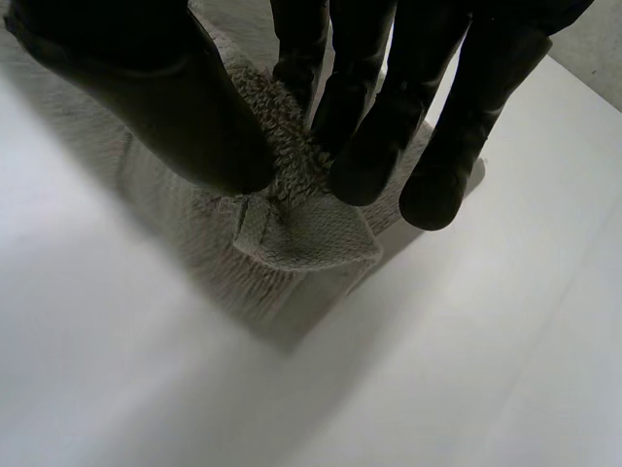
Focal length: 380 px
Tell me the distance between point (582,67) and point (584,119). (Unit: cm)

Roughly 11.3cm.

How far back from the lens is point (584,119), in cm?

About 52.7cm.

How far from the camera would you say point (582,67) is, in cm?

About 57.9cm from the camera.

